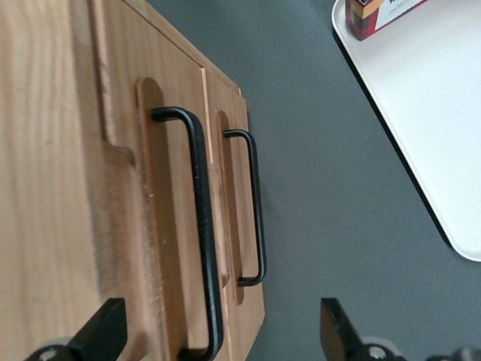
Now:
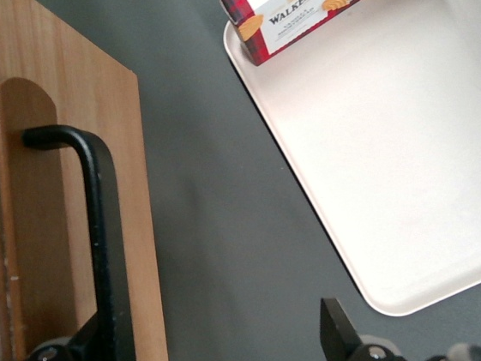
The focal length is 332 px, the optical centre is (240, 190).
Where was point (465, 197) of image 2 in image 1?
out of view
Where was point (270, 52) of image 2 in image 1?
[376, 28]
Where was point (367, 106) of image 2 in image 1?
[463, 77]
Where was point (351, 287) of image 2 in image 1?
[438, 237]
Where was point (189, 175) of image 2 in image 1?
[293, 138]
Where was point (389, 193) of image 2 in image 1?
[480, 155]
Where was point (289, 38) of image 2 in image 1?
[395, 15]
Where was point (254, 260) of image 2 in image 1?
[350, 212]
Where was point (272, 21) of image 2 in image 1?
[390, 0]
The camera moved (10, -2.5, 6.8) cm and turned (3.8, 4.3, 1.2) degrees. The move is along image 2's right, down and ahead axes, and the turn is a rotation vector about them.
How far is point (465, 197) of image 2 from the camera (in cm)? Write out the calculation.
Match in image 1: out of view, so can't triangulate
Estimated depth ≈ 34.0 cm
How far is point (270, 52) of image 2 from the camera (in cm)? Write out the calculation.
Match in image 1: (376, 28)
Lens distortion: small
With the camera's turn undone = (376, 28) rotated by (-3.8, -4.3, -1.2) degrees = (341, 56)
Parallax in x = 341 − 270 = 71 px
Pixels from centre = 341 − 240 = 101 px
Depth = (focal length × move right − pixels from centre × move ahead) ÷ parallax = (332 × 10 − 101 × 6.8) ÷ 71 = (3320 − 686.8) ÷ 71 = 2633.2 ÷ 71 = 37.1 cm
